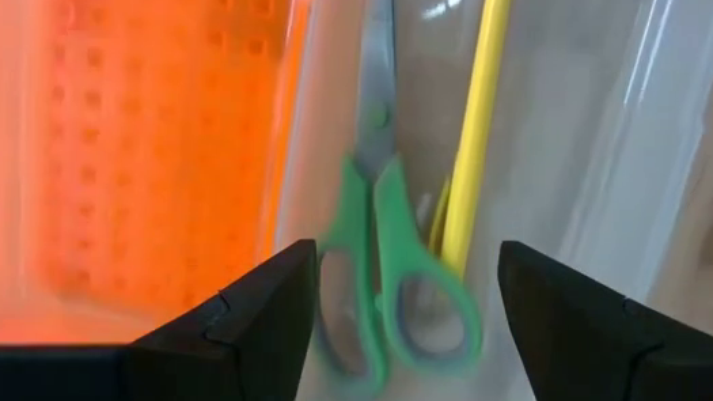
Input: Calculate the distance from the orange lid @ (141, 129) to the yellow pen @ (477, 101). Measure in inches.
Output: approx. 5.6 in
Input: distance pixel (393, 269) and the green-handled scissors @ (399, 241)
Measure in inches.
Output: approx. 0.5 in
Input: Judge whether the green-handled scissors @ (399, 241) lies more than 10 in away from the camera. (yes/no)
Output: no
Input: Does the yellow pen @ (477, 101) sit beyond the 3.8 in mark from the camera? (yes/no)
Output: yes
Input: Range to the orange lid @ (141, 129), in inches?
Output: approx. 7.6 in
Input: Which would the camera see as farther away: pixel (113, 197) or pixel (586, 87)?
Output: pixel (113, 197)
